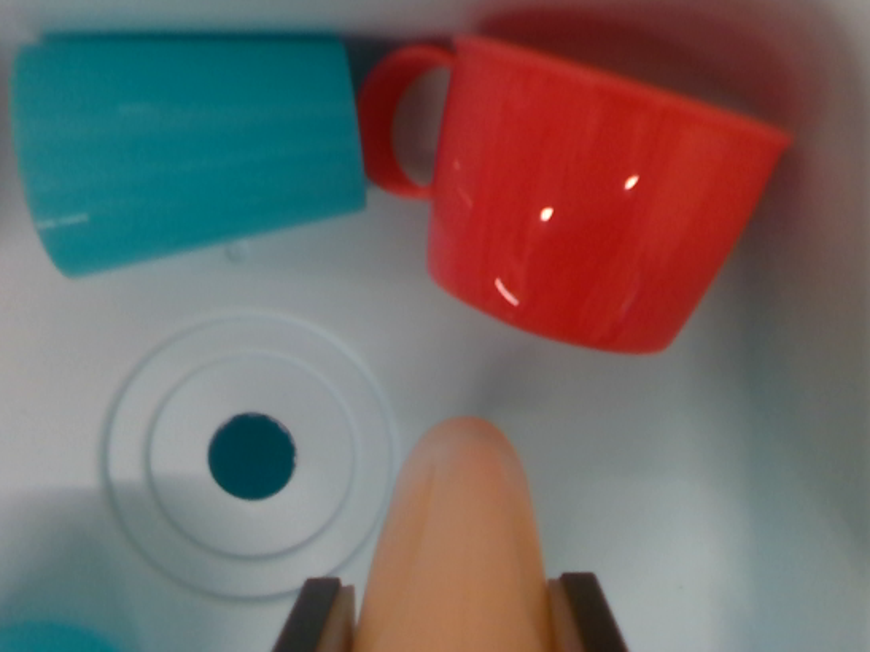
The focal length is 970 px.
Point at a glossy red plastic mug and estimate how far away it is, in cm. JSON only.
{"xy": [594, 194], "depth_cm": 14.7}
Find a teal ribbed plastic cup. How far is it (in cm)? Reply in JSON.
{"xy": [163, 143], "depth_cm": 15.9}
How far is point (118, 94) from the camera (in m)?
0.158
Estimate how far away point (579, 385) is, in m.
0.200
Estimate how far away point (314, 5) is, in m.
0.155
